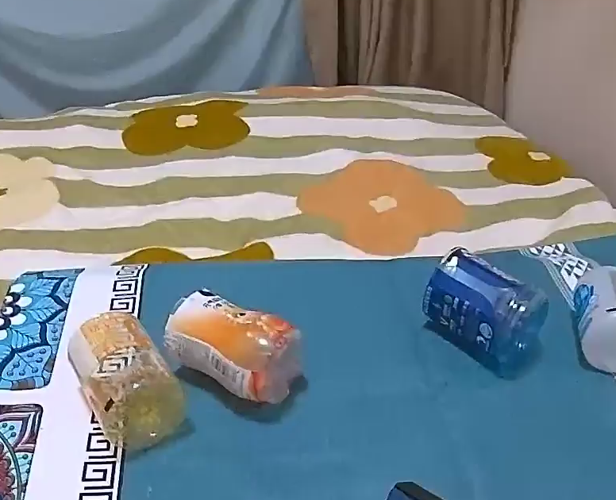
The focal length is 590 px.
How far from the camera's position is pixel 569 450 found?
38.7 cm

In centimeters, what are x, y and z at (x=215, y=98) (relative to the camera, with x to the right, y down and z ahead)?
(-20.4, -36.0, 134.8)

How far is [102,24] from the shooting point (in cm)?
152.2

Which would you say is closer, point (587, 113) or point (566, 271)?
point (566, 271)

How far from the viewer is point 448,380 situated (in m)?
0.438

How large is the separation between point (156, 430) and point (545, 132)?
4.562 ft

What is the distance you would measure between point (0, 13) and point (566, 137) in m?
1.523

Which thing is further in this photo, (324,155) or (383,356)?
(324,155)

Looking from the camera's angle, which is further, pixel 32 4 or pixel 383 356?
pixel 32 4

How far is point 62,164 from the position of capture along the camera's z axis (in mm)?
1092

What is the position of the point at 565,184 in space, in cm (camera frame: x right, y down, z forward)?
(50.5, -14.2, 107.7)

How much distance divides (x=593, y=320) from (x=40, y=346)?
0.454 metres

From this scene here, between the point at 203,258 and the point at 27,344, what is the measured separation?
445mm

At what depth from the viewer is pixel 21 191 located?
3.355 feet

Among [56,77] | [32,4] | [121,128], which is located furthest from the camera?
[56,77]

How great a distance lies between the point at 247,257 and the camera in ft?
2.828

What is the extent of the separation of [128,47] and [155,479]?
1.486 m

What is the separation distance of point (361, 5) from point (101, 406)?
4.815ft

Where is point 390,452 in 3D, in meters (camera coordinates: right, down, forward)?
(0.059, 0.134, 0.381)

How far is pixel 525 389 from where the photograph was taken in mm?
434

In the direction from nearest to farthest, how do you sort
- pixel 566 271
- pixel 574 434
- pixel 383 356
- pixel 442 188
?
pixel 574 434 → pixel 383 356 → pixel 566 271 → pixel 442 188

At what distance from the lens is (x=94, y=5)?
4.869 feet

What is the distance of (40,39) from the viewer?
1490mm
